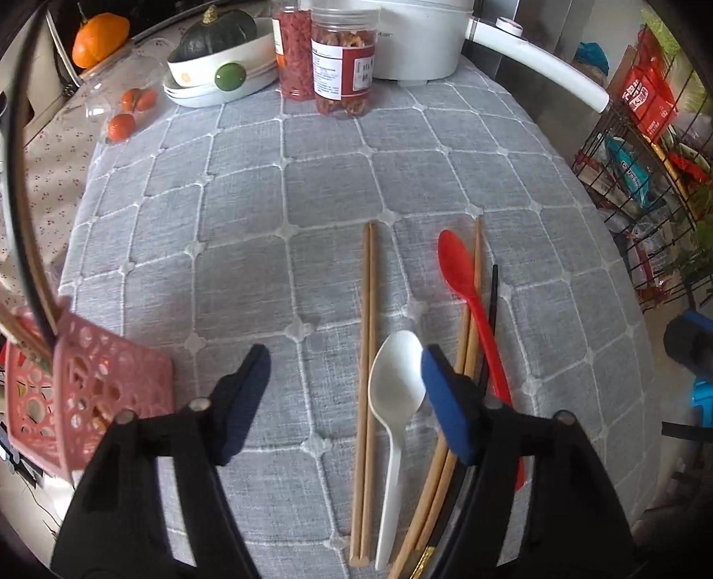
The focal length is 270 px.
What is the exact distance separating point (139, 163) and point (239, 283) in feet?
0.680

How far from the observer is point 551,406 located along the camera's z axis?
13.3 cm

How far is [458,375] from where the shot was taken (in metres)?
0.088

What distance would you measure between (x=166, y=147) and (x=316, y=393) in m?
0.281

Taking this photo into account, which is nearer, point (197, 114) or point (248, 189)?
point (248, 189)

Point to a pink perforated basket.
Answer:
(89, 392)

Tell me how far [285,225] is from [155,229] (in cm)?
11.5

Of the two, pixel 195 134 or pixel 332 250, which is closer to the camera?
pixel 332 250

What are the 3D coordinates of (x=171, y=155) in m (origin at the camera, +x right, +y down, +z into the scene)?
(-0.176, -0.127, 0.217)

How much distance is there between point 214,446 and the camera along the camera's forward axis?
2.40 inches

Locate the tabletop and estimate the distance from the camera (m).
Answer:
[249, 187], 0.199 m

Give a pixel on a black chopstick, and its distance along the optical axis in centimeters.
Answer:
(492, 299), 16.5 centimeters

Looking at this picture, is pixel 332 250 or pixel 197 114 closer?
pixel 332 250

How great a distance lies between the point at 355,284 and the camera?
6.71 inches

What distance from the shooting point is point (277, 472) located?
0.411ft

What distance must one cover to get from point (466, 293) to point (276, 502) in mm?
173

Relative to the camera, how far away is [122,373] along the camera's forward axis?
9.6 centimetres

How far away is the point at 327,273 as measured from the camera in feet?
0.567

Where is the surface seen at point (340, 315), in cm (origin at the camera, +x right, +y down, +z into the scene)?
(-0.2, 2.1, 16.3)

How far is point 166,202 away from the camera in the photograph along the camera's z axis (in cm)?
19.5

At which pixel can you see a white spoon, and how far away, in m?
(394, 383), 0.141 m
